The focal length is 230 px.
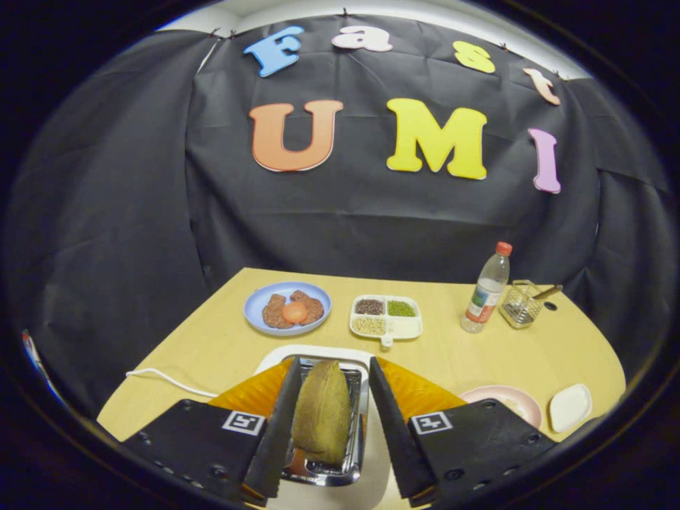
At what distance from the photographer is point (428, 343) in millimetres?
406

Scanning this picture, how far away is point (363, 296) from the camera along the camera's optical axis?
0.559 m

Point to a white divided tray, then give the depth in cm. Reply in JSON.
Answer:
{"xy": [387, 319], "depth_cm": 47.4}

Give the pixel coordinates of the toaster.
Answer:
[360, 418]

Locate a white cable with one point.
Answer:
(167, 378)

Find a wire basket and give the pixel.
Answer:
[521, 304]

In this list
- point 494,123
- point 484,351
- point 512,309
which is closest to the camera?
point 484,351

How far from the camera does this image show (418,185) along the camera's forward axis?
0.687 meters

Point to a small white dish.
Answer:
[570,407]

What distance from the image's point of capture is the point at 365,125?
0.631m

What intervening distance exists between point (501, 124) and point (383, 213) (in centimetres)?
65.1

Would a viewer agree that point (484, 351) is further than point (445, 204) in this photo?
No

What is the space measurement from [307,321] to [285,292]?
0.137 m

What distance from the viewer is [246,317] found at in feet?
1.423

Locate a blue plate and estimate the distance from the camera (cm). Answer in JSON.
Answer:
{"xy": [287, 307], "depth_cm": 48.9}

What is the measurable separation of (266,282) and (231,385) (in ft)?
1.257

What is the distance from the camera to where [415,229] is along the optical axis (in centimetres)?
72.9

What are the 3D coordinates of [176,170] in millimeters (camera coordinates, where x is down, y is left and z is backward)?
(-334, 554, -570)

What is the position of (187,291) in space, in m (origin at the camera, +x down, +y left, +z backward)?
(0.151, 0.571, -0.703)

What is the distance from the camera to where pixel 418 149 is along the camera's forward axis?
0.646 m

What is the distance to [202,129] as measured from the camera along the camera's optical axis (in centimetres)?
57.0

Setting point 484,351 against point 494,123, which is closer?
point 484,351

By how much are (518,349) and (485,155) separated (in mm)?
712
